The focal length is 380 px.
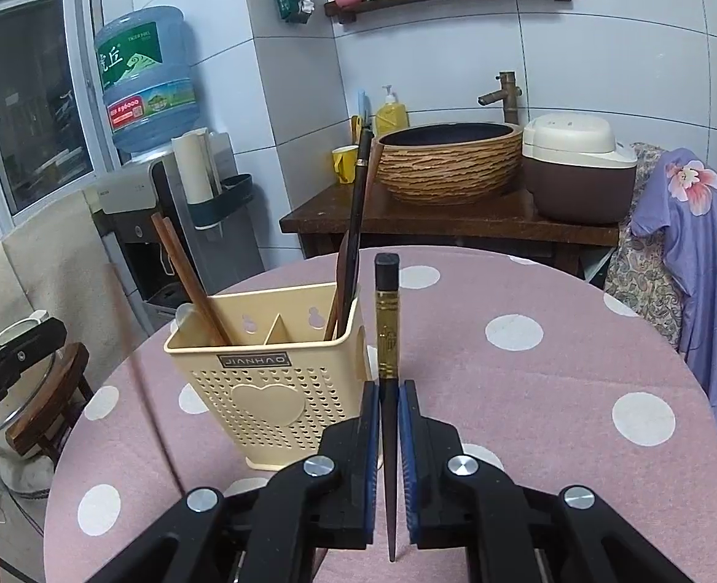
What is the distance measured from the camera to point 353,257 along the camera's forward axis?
245 millimetres

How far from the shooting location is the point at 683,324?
51.6 cm

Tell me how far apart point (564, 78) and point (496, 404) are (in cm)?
98.1

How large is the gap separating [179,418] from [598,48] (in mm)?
1255

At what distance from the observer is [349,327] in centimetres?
23.0

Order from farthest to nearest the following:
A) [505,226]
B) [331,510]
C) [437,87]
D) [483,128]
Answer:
[437,87] → [483,128] → [505,226] → [331,510]

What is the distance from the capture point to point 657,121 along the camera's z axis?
2.475 feet

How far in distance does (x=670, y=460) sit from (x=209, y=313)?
16.58 inches

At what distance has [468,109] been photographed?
1.016 meters

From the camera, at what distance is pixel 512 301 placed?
1.550 feet

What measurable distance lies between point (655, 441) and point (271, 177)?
99.2 centimetres

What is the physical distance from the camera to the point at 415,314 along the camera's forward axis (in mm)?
492

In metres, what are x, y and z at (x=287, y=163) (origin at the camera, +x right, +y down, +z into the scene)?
(-0.193, -0.342, 0.965)

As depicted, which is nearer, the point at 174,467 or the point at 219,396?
the point at 219,396

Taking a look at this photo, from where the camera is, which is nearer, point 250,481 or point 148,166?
point 250,481

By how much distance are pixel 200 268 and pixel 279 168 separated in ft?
1.095

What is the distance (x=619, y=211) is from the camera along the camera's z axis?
0.574 meters

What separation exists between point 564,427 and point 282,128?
929mm

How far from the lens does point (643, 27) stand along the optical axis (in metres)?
0.620

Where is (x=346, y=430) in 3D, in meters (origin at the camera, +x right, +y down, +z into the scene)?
(-0.004, 0.037, 0.096)

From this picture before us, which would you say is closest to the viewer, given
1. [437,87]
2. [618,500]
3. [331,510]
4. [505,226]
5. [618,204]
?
[331,510]

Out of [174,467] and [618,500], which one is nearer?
[618,500]

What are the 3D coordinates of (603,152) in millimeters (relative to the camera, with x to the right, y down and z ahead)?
(422, -246, 525)
